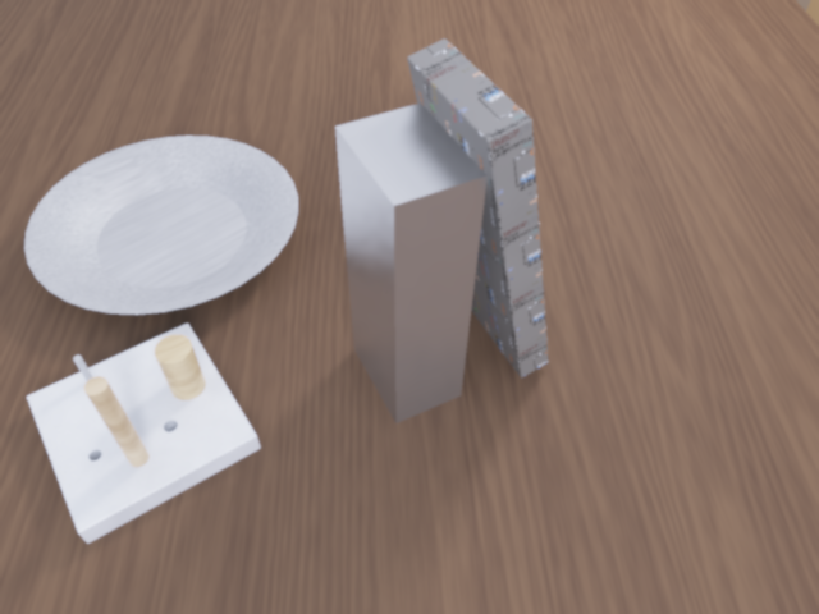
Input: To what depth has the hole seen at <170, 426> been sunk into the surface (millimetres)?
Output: 7
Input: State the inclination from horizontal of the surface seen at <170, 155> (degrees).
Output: 30
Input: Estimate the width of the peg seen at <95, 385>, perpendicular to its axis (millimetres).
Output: 11
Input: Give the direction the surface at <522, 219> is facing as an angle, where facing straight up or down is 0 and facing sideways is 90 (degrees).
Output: 90
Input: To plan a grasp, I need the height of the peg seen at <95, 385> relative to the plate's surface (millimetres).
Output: 68
